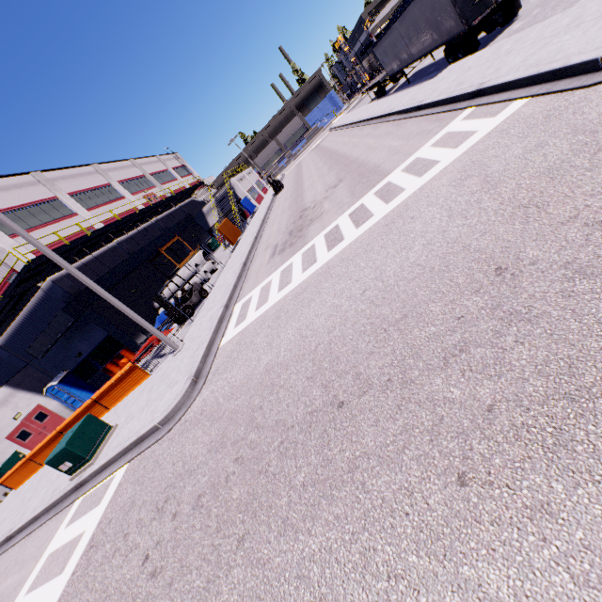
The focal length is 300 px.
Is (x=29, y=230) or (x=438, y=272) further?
(x=29, y=230)

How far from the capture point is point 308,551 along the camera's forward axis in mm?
3102

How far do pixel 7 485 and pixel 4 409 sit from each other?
5764 mm

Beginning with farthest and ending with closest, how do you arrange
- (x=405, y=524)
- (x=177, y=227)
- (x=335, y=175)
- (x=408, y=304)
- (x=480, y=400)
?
1. (x=177, y=227)
2. (x=335, y=175)
3. (x=408, y=304)
4. (x=480, y=400)
5. (x=405, y=524)

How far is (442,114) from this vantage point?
1081 cm

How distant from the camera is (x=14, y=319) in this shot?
21.2 meters

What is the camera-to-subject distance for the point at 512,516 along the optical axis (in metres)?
2.21

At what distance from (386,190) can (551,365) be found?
7725mm

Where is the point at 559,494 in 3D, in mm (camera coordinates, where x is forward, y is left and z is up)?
(2125, -1823, -1365)

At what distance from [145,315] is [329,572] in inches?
1000

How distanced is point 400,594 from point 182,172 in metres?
57.2

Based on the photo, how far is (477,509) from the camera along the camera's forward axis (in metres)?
2.38

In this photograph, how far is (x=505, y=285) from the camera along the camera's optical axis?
369cm

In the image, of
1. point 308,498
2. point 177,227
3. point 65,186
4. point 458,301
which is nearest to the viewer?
point 308,498

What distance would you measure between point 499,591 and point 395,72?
3140 centimetres

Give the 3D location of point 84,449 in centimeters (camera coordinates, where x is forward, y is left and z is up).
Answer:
(993, 715, -489)

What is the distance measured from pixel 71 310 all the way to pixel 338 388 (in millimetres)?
21836

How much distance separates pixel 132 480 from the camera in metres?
7.50

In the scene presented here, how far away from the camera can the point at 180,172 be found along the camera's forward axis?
49.2m

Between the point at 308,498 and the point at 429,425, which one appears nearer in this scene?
the point at 429,425

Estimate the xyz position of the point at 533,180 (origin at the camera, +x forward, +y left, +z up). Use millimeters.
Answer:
(4711, -3644, 1892)

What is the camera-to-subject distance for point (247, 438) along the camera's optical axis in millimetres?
5250

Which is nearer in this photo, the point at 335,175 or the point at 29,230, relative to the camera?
the point at 335,175
